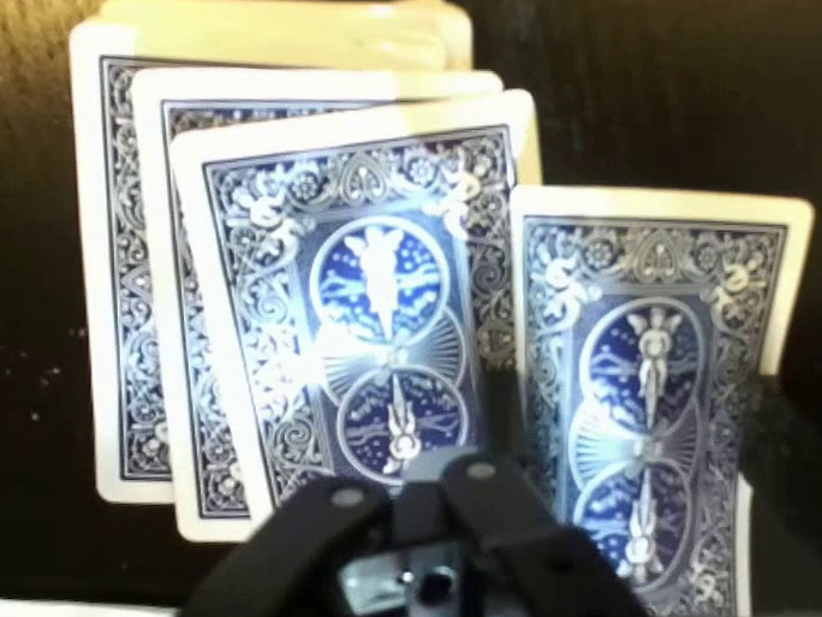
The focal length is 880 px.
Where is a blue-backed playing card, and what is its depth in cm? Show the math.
Position in the image: (347, 203)
Edge pixels: (346, 112), (417, 454)
Span in the image = sqrt((417 - 346)**2 + (454 - 112)**2) = 349 px
True span ~ 6.5 cm
Distance from the camera = focal length * true span / span in the image = 880 * 6.5 / 349 = 16.4 cm
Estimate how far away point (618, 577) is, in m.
0.094
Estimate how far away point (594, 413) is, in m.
0.167
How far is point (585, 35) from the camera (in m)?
0.156
